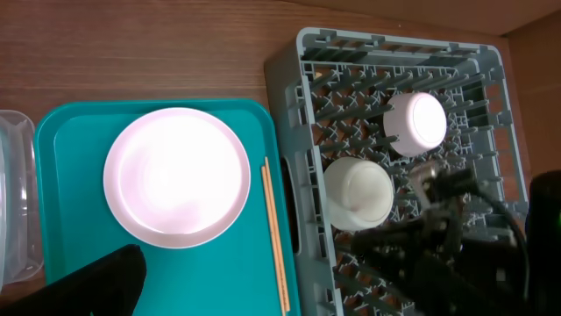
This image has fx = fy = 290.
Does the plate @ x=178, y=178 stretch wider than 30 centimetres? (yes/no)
No
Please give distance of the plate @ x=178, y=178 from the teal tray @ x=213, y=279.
15.0 centimetres
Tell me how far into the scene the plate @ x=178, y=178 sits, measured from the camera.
39.1 centimetres
